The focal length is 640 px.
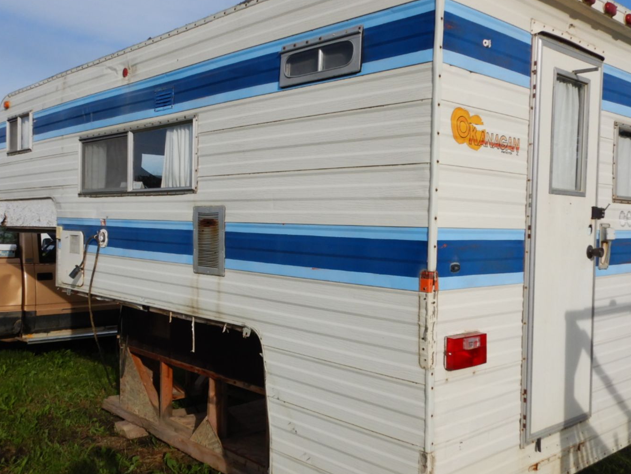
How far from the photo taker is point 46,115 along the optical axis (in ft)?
19.9

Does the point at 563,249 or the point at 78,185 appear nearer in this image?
the point at 563,249

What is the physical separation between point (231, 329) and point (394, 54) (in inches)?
76.2

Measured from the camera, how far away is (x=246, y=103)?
3835 mm

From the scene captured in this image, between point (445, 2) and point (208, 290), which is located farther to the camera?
point (208, 290)

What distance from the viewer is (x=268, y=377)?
362 centimetres

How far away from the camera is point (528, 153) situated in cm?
337

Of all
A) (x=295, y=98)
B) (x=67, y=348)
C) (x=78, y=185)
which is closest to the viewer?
(x=295, y=98)

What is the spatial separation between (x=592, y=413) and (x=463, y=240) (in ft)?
5.51

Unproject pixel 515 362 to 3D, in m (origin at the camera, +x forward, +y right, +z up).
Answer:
(3.34, 1.03, -0.65)

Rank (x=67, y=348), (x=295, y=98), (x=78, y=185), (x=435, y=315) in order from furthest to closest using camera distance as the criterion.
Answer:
(x=67, y=348) → (x=78, y=185) → (x=295, y=98) → (x=435, y=315)

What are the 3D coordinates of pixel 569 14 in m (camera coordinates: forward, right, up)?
(3.64, 1.42, 1.24)

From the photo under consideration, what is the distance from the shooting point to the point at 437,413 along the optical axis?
289 cm

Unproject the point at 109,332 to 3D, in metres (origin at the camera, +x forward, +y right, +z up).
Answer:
(7.75, -2.51, -1.17)

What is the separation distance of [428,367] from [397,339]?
196 mm

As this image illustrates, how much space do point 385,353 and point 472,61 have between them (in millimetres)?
1438

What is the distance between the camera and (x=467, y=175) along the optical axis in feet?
9.93

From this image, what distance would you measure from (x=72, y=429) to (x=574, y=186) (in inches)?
180

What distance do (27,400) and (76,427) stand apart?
917 millimetres

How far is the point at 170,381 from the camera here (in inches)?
211

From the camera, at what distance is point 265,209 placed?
3684mm

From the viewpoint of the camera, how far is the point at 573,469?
3753 mm

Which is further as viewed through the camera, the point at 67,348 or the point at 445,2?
the point at 67,348
